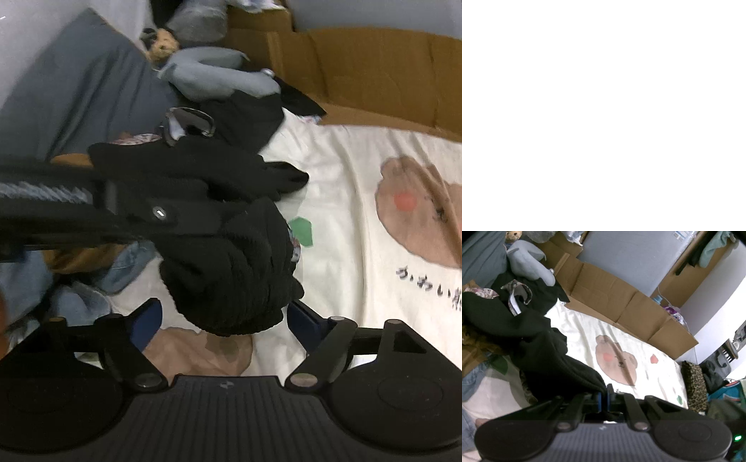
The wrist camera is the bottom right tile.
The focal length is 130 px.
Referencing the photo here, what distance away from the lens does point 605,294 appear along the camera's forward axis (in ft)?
2.042

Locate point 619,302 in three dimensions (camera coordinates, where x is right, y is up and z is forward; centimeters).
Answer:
(7.7, 27.8, 63.3)

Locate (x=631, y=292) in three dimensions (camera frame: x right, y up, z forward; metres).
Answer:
(0.132, 0.312, 0.587)

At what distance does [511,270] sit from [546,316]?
0.244 meters

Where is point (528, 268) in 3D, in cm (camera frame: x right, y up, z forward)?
(-27.0, 31.5, 33.6)

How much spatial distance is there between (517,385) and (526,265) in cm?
40.3

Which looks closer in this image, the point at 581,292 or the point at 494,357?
the point at 494,357

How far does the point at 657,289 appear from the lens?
0.785 meters

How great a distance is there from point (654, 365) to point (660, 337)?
18.3 centimetres

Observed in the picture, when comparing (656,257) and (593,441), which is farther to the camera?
(656,257)

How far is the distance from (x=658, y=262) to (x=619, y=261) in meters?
0.196

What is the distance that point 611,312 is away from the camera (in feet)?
2.229

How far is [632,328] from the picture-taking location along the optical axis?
70.9 cm

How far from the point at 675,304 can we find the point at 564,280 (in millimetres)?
789

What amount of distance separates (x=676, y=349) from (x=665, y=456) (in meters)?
0.785

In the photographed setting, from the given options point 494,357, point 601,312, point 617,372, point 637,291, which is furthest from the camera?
point 601,312

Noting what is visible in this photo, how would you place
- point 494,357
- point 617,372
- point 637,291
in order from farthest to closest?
1. point 637,291
2. point 617,372
3. point 494,357

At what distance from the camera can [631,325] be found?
2.303ft

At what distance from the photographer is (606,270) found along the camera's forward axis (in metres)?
0.564

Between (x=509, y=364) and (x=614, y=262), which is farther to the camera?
(x=614, y=262)

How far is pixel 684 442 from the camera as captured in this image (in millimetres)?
40

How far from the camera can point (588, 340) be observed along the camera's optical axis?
494 millimetres

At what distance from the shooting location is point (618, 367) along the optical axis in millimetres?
487
